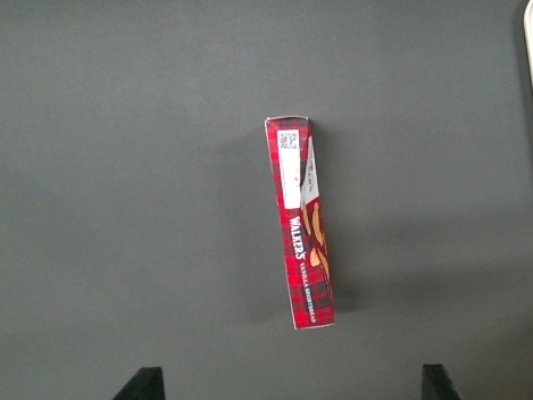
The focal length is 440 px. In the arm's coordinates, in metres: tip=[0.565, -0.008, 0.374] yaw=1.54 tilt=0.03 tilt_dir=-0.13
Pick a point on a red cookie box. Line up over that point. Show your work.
Red cookie box: at (304, 222)
Spot straight below the gripper: (309, 226)
Offset right in the picture ≈ -0.005 m
Offset up in the picture ≈ 0.006 m
Picture right, in the arm's axes = (cos(yaw), sin(yaw)) = (cos(1.54), sin(1.54)) = (0.031, 1.000)
Picture up, in the arm's axes = (-sin(yaw), cos(yaw)) = (-1.000, 0.031)
Move = offset right * picture right + offset up * picture up = -0.005 * (0.031, 1.000) + 0.006 * (-1.000, 0.031) = (-0.006, -0.005) m
Goal = tip + move = (0.565, -0.008) + (-0.006, -0.005) = (0.559, -0.013) m
Distance to move = sqrt((-0.006)^2 + (-0.005)^2) = 0.008 m
Already lined up (within 0.02 m)? 0.008 < 0.02, so yes
